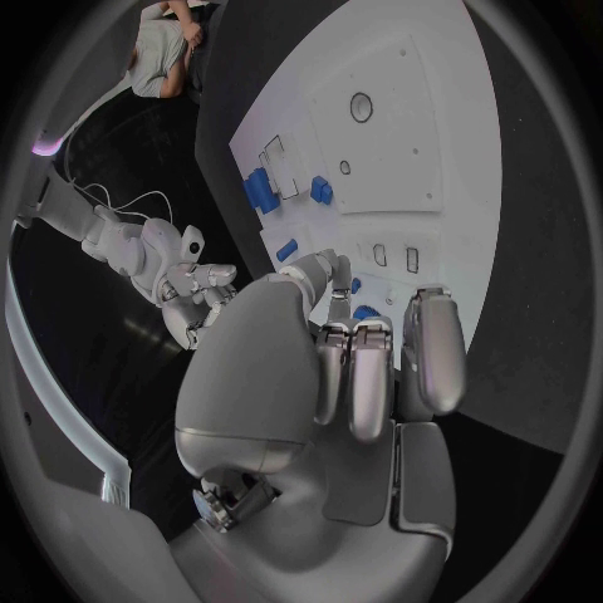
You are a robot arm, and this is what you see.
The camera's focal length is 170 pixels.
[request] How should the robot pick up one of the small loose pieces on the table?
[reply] Pinch it gently between fingertips.
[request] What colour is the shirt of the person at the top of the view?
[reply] The person's shirt is white or pale grey.
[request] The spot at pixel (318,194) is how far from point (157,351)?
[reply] Point (157,351) and the spot at pixel (318,194) sit about 1257 mm from each other.
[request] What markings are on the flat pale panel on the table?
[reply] It has dark-outlined round shapes and small dots near its edges.
